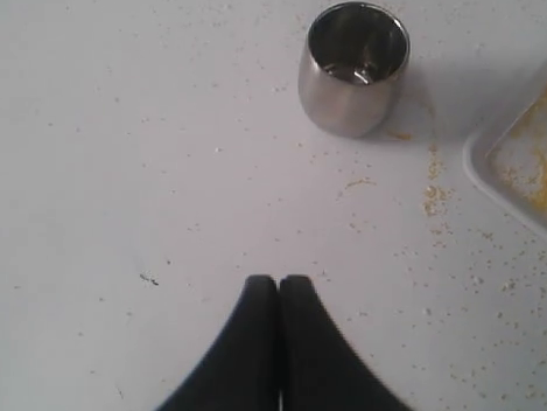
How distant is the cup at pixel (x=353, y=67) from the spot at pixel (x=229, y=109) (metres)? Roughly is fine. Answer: Roughly 0.10 metres in a straight line.
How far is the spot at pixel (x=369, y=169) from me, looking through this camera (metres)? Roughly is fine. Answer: 0.42 metres from the camera.
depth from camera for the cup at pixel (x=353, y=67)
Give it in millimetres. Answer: 427 millimetres or so.
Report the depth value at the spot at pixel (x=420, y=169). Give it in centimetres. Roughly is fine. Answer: Around 42 centimetres.
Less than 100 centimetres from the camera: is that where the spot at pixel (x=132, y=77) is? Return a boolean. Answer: true
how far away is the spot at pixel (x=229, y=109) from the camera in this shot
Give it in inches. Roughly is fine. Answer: Around 17 inches.
